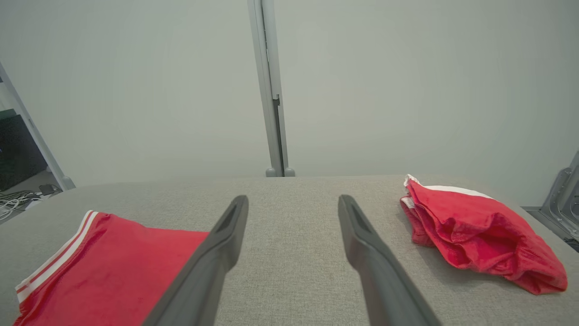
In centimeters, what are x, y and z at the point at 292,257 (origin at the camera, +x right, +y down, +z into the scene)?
(0.7, 10.0, 28.7)

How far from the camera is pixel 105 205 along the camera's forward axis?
46.4 centimetres

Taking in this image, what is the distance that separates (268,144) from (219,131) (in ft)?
0.602

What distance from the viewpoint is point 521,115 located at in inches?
25.43

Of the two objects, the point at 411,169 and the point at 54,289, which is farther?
the point at 411,169

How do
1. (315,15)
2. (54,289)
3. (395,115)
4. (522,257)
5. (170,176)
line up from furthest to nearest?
(170,176) → (395,115) → (315,15) → (54,289) → (522,257)

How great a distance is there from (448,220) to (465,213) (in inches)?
1.79

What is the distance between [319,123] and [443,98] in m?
0.383

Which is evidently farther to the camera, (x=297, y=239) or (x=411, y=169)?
(x=411, y=169)

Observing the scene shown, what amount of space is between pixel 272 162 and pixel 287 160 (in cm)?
5.8

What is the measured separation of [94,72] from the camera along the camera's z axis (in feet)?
2.503

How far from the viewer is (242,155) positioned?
849 mm

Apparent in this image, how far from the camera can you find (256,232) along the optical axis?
33.4 cm

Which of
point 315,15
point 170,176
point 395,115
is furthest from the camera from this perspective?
point 170,176

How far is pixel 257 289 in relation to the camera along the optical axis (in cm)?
25.3

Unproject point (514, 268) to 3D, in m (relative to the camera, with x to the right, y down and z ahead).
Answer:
(0.240, 0.093, 0.222)

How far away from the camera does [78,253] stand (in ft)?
0.893

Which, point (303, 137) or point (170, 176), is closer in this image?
point (303, 137)

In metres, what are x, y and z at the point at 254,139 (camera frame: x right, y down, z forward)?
(-0.121, -0.148, 0.812)

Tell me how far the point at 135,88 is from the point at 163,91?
10.9 cm

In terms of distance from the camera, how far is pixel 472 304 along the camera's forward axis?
0.218 metres

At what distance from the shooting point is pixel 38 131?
907 millimetres

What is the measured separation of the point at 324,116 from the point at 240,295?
0.621 metres
